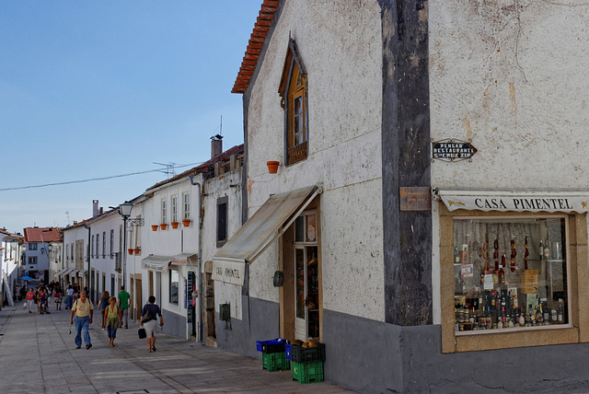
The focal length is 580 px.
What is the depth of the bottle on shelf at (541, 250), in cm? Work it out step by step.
Opposite edges: (541, 239), (541, 259)
Actual size ≈ 28.6 cm
Size in the image = 259 − 239 = 20 px
Distance from the camera = focal length × actual size / size in the image = 580 × 28.6 / 20 = 829.4 cm
